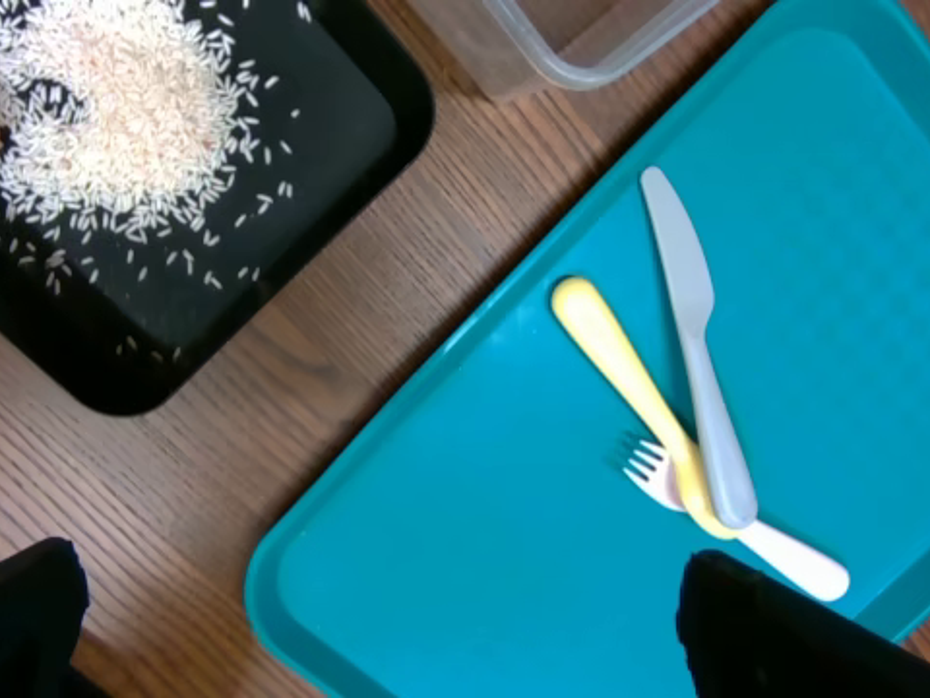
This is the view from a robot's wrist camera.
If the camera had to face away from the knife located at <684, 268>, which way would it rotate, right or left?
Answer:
left
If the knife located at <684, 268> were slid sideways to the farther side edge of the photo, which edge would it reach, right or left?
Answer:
left
